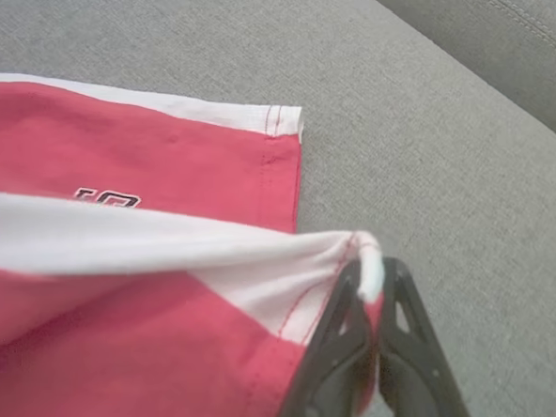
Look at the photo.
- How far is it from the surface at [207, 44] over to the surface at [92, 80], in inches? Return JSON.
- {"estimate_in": 2.6}
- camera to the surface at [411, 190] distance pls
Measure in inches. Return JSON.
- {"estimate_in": 9.9}
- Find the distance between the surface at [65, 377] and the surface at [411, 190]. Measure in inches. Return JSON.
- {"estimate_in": 7.2}
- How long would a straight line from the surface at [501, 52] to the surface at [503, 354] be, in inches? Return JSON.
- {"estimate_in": 12.3}
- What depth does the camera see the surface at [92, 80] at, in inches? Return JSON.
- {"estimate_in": 10.7}
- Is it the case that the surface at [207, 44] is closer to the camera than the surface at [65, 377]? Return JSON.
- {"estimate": false}
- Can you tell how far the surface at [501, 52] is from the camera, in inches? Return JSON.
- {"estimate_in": 16.1}
